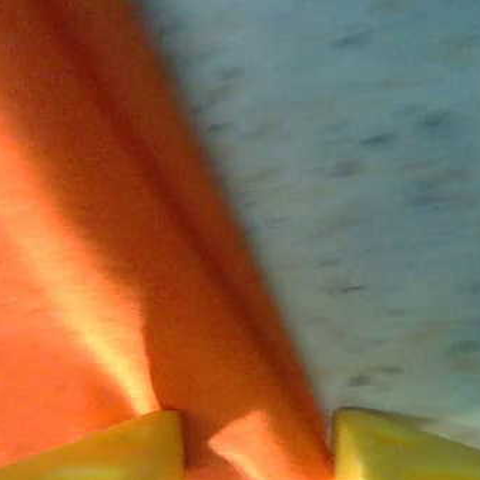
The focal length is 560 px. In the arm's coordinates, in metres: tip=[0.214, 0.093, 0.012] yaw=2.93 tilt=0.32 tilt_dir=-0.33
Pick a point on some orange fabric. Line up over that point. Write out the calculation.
Orange fabric: at (24, 275)
Spot straight below the gripper: (257, 435)
Offset right in the image ~ -0.041 m
Offset up in the image ~ 0.025 m
Image right, in the arm's axes = (cos(yaw), sin(yaw)) = (cos(2.93), sin(2.93)) = (-0.978, 0.210)
Image up, in the arm's axes = (-sin(yaw), cos(yaw)) = (-0.210, -0.978)
Move = offset right * image right + offset up * image up = -0.041 * (-0.978, 0.210) + 0.025 * (-0.210, -0.978) = (0.035, -0.033) m
Target = tip + move = (0.214, 0.093) + (0.035, -0.033) = (0.249, 0.060) m
Distance to move = sqrt(0.035**2 + (-0.033)**2) = 0.048 m
Already lined up (within 0.02 m)? 0.048 >= 0.02, so no
